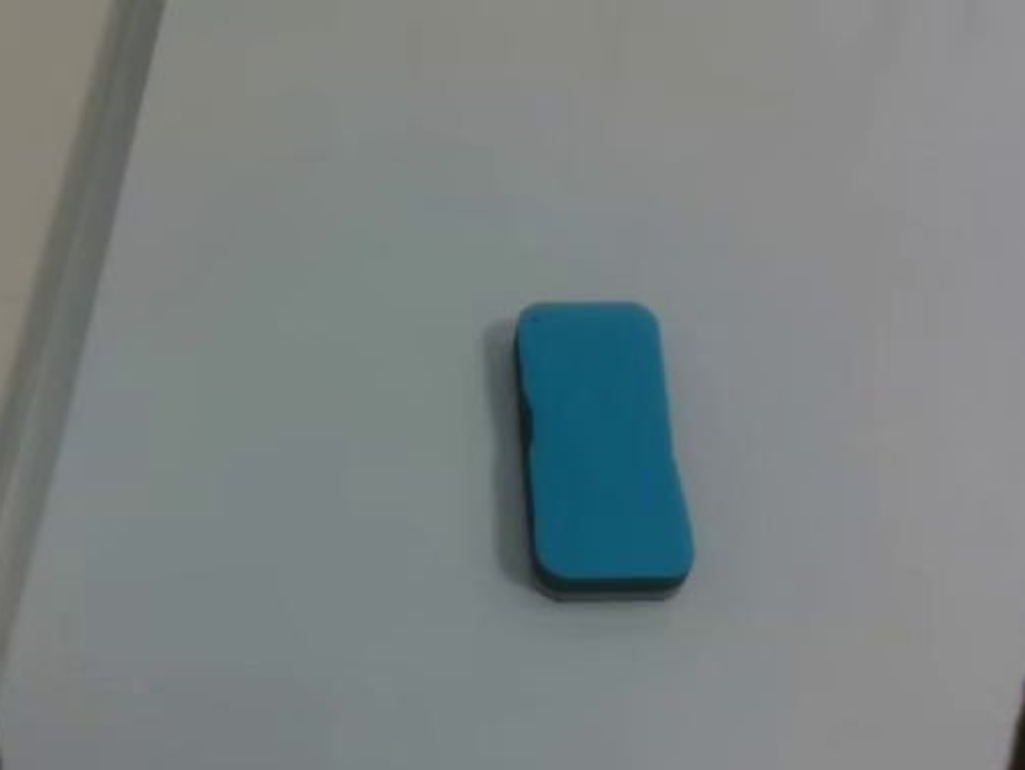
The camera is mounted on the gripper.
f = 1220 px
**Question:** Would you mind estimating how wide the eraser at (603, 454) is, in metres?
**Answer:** I'd estimate 0.044 m.

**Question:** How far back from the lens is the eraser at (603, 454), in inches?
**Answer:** Maybe 13.8 in.

